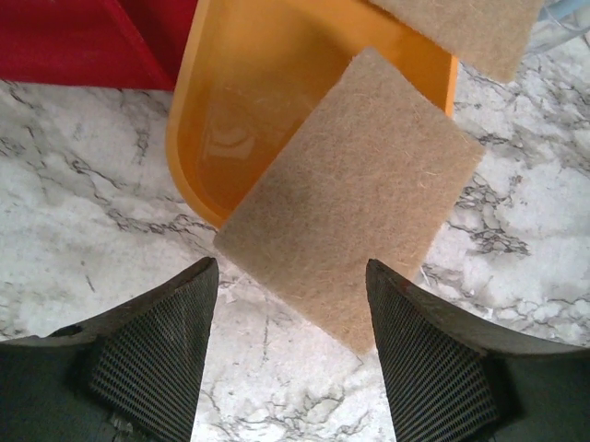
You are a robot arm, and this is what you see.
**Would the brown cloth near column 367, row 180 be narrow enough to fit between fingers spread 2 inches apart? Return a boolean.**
False

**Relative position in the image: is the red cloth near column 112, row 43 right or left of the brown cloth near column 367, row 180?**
left

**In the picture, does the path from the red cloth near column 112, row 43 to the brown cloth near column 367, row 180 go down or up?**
down

